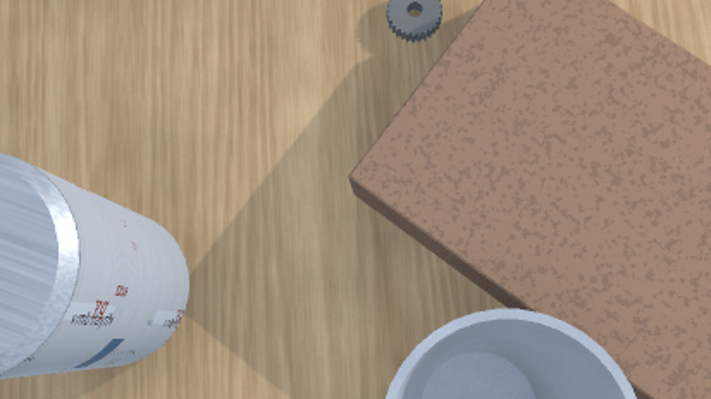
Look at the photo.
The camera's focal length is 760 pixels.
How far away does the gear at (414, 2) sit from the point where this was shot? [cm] 33.9 centimetres
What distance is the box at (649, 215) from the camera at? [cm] 28.3 centimetres
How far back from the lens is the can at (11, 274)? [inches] 8.3 inches
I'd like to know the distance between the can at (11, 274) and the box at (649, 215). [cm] 21.8 centimetres
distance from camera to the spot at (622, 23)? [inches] 11.7 inches
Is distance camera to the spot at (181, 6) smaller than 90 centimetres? yes
